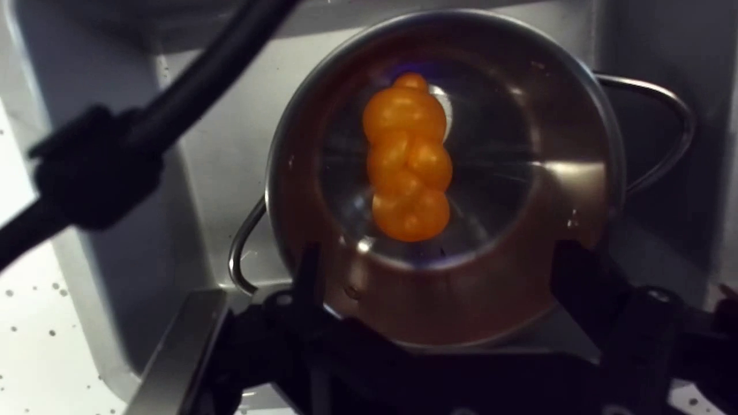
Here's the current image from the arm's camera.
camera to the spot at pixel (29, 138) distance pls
16.8 cm

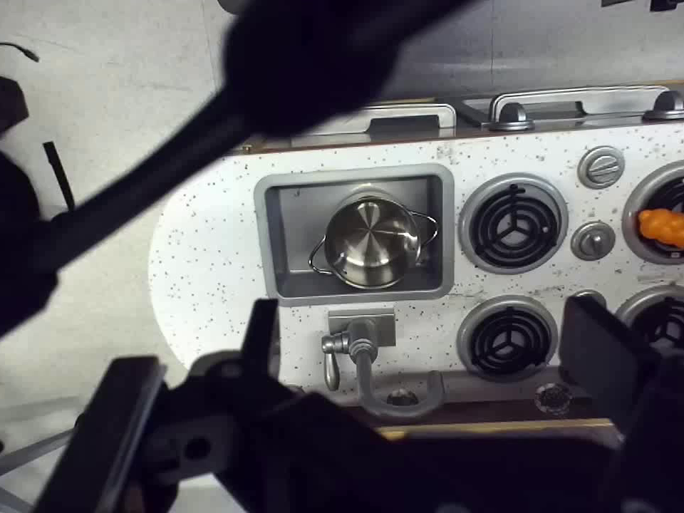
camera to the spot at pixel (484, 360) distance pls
73.3 cm

